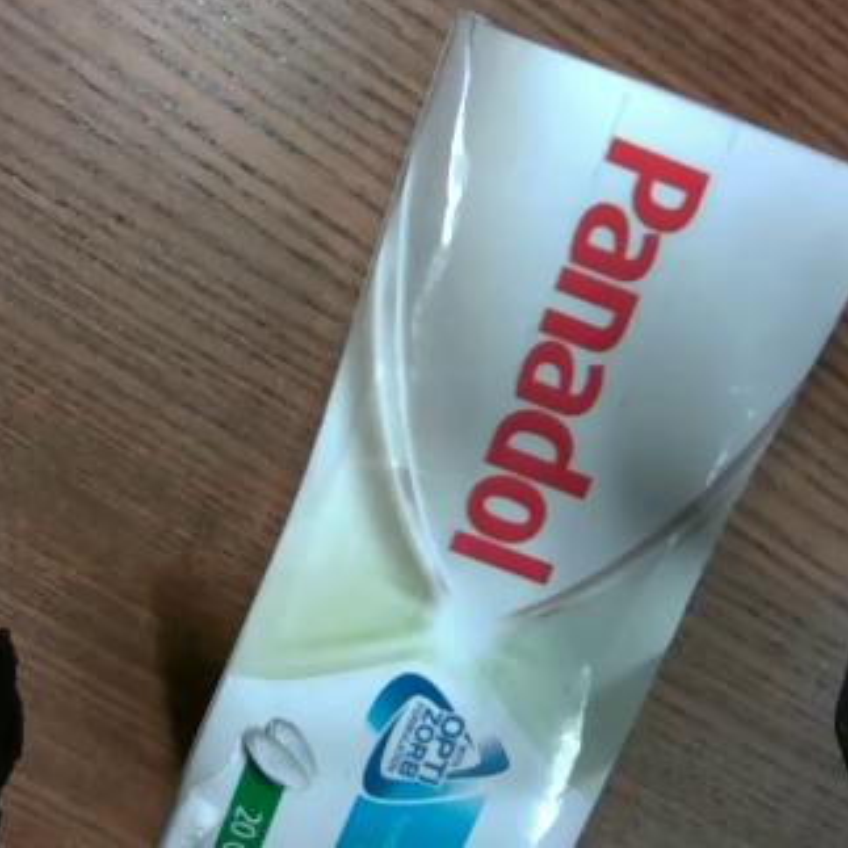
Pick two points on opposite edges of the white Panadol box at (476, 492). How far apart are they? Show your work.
Real size ≈ 4.5 cm
Edge pixels: (320, 432), (695, 577)
Size in pixels = √((695 - 320)² + (577 - 432)²) = 402 px
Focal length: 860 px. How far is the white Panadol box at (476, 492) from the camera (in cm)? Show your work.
Depth = focal length × real size / size in pixels = 860 × 4.5 / 402 = 9.6 cm
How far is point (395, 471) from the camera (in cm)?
9.3
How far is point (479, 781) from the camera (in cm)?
10.0
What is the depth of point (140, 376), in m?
0.12
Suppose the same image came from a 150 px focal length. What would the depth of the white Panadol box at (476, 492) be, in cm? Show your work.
Depth = focal length × real size / size in pixels = 150 × 4.5 / 402 = 1.7 cm
